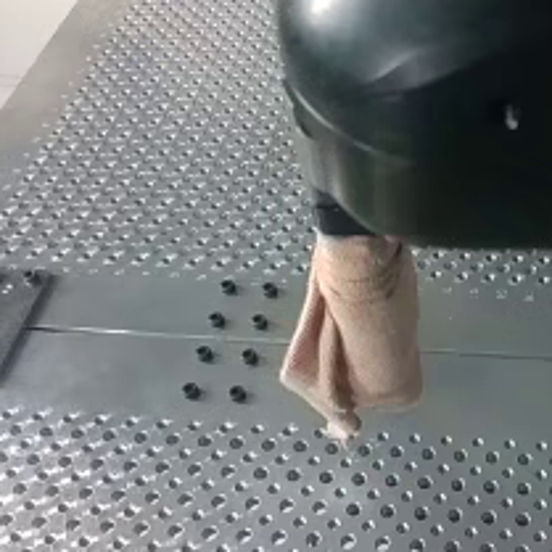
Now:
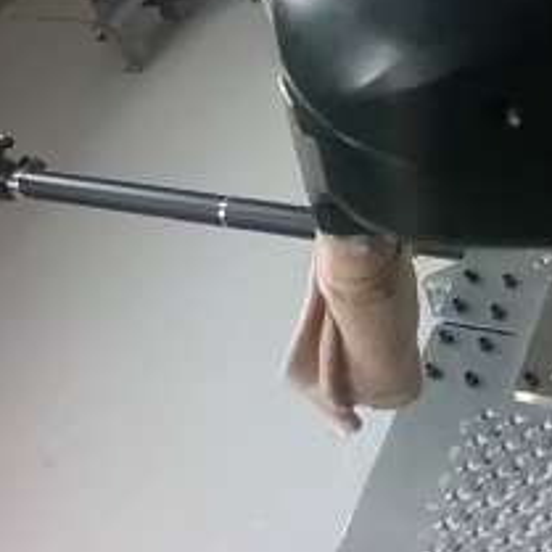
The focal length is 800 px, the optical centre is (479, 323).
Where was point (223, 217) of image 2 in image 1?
out of view
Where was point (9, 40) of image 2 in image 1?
out of view
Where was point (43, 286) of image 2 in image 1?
out of view
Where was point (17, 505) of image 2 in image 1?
out of view
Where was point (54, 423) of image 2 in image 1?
out of view
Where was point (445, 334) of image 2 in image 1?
out of view
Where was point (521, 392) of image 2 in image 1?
out of view
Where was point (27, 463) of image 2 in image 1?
out of view
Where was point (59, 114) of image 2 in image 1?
out of view
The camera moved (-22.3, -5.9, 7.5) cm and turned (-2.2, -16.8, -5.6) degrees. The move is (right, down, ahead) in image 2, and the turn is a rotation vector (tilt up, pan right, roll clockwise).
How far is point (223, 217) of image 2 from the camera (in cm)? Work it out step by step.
Match in image 1: out of view, so can't triangulate
Depth by eye ≈ 75.4 cm
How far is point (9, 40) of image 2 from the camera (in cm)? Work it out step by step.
Match in image 1: out of view, so can't triangulate
Depth by eye ≈ 238.9 cm
